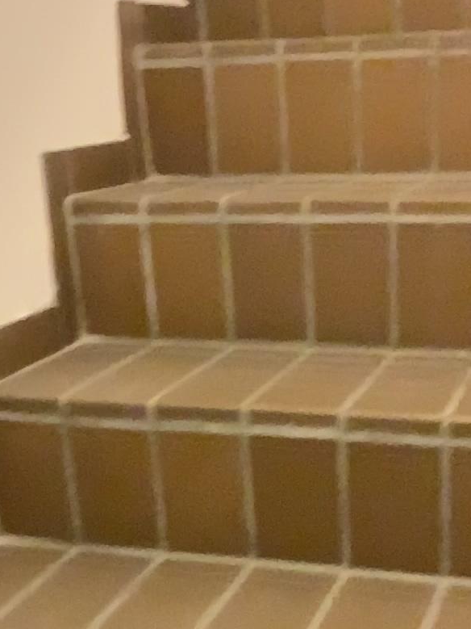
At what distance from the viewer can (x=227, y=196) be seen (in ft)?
5.45

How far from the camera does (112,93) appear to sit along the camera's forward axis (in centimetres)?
184

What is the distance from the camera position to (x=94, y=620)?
1.25 m

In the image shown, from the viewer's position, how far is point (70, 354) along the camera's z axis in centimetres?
158

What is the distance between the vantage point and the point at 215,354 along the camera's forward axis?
155 centimetres

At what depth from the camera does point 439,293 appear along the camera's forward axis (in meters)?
1.56

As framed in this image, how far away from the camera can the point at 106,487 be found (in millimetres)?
1452

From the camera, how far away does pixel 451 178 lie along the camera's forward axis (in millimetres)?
1627

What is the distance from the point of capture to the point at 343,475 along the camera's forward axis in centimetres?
136
